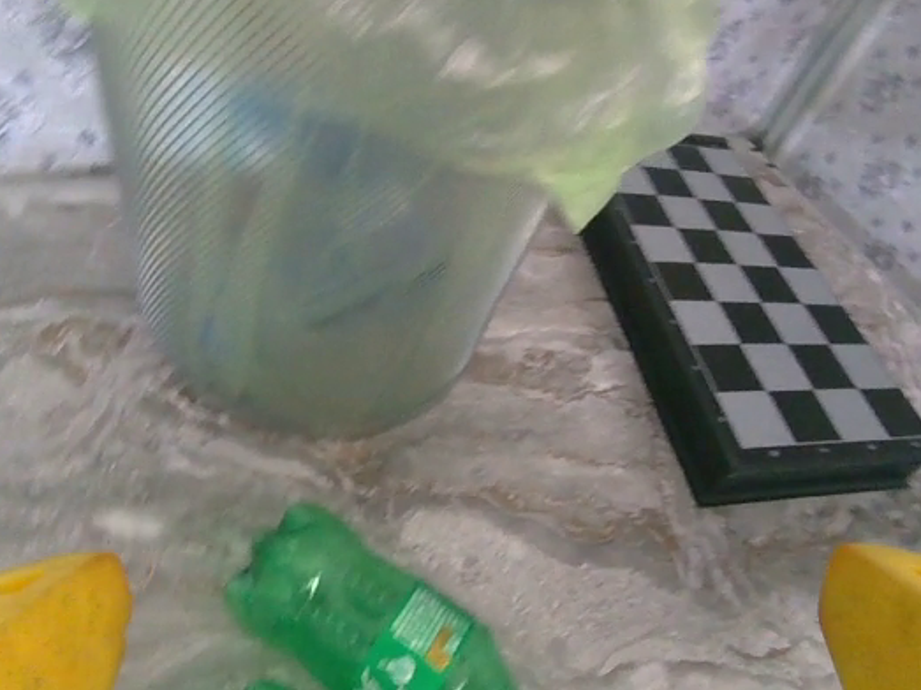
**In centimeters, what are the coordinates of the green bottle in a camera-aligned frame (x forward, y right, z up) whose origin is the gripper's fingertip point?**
18.2, -3.2, -9.2

